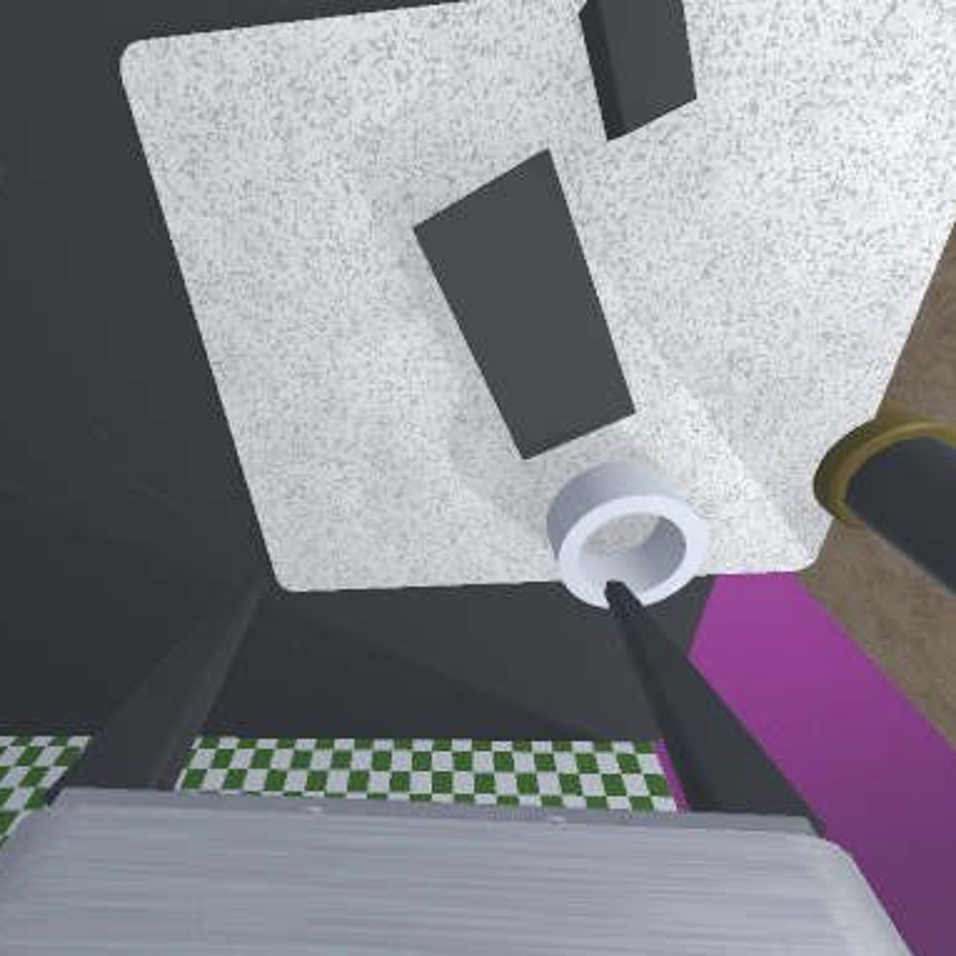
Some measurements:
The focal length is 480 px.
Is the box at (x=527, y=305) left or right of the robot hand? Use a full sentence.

In the photo, the box at (x=527, y=305) is found to the right of the gripper.

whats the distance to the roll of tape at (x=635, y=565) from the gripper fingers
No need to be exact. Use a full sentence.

The roll of tape lies roughly 12 inches from the fingertips.

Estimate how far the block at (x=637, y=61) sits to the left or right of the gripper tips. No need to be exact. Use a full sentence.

To line the gripper up with the block at (x=637, y=61), it needs to move 4 inches to the right.

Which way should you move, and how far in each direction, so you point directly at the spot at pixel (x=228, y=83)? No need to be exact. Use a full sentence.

The end effector points straight at the spot at pixel (x=228, y=83) after shifting 5 inches to the left and 6 inches up.

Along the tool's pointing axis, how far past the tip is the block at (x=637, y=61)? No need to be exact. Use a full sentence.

Projected onto the approach axis, the distance from the fingertips to the block at (x=637, y=61) comes to 8 inches.

